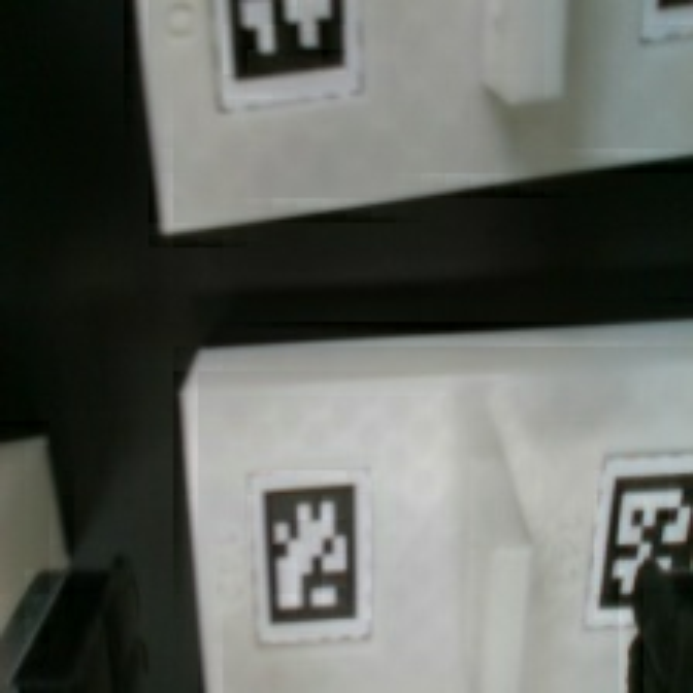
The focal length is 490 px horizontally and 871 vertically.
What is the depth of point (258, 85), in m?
0.086
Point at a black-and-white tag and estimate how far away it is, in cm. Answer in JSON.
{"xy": [310, 530], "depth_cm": 10.4}
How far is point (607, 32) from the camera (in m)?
0.084
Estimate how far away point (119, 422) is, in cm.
11.2
